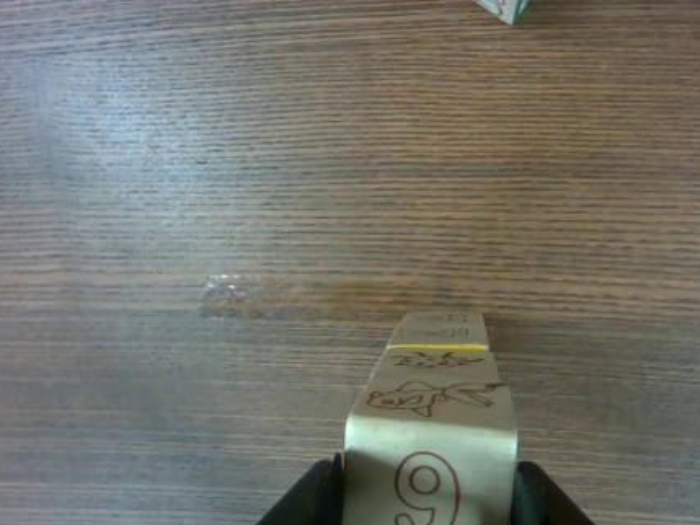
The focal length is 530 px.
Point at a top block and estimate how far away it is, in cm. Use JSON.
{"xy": [431, 488], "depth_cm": 9.2}
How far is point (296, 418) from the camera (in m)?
0.222
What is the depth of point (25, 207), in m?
0.217
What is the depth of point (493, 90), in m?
0.198
